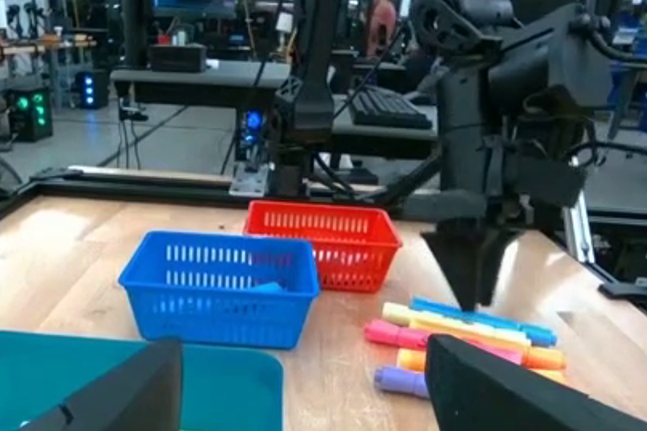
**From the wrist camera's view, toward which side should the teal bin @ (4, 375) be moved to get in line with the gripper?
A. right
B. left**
A. right

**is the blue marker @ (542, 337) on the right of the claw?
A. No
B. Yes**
B. Yes

